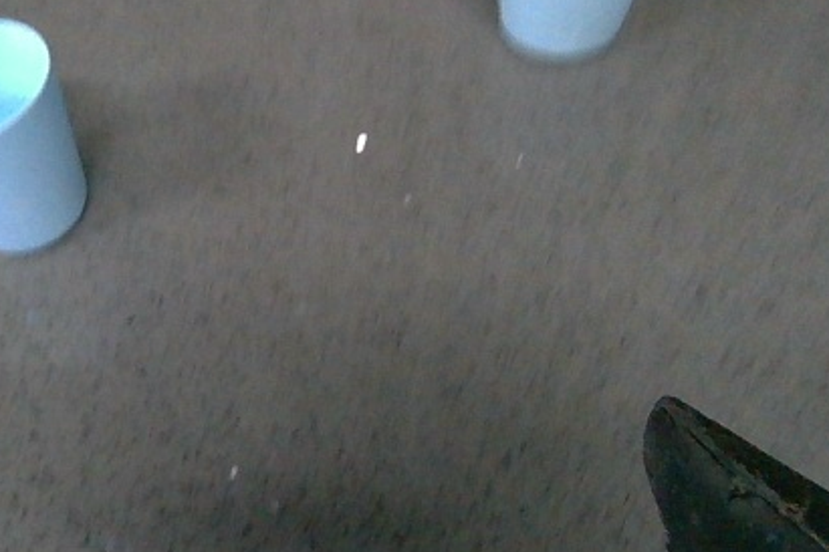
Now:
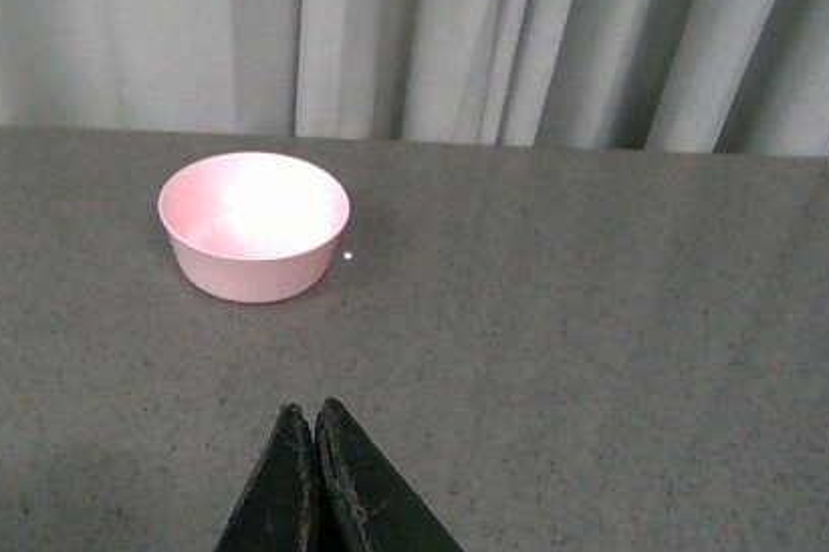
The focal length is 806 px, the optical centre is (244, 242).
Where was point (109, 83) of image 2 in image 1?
out of view
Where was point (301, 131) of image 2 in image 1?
out of view
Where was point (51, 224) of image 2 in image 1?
out of view
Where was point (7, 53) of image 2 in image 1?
out of view
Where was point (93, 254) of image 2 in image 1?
out of view
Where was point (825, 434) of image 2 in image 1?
out of view
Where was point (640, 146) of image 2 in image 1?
out of view
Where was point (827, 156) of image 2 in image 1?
out of view
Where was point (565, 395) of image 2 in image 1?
out of view
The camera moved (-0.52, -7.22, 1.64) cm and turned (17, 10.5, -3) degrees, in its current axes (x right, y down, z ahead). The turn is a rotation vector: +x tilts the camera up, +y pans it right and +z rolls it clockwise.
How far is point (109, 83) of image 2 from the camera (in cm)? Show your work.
In image 1: out of view, so can't triangulate
Depth: about 68.1 cm
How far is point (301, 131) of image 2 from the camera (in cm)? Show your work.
In image 1: out of view, so can't triangulate
Depth: about 68.2 cm
